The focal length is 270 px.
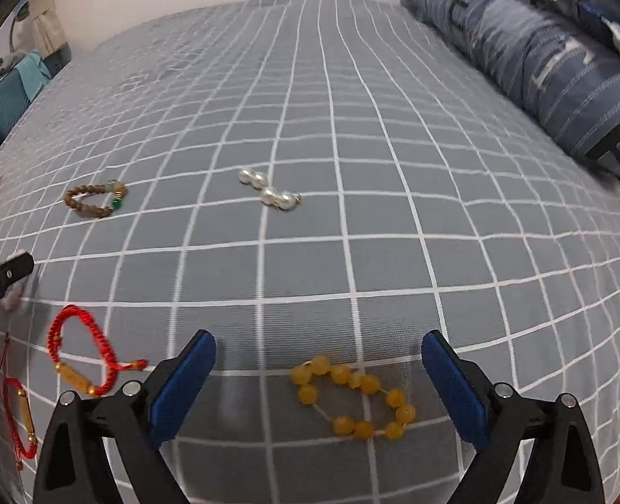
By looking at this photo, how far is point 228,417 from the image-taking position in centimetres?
10.6

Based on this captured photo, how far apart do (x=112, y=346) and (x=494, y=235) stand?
265 millimetres

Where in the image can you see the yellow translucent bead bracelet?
[355, 401]

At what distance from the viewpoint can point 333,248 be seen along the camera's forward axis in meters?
0.154

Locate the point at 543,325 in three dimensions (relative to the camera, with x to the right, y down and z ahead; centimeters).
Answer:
(16.2, 5.0, 12.6)

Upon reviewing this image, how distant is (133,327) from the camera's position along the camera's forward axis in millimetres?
124

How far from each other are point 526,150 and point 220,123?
36.1 centimetres

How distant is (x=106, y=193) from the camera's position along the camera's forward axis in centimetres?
18.4

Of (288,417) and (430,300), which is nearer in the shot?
(288,417)

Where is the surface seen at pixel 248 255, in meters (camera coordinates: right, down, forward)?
(-0.035, 0.002, 0.151)

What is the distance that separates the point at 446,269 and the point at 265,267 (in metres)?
0.109

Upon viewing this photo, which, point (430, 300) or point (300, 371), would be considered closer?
point (300, 371)

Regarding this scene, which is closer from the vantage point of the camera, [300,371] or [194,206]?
[300,371]

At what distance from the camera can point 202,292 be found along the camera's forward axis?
138mm

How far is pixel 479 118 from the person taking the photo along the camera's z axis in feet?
0.892

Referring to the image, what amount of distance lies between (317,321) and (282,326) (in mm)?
18

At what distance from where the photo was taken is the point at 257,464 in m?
0.095

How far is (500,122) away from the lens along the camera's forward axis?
0.914ft
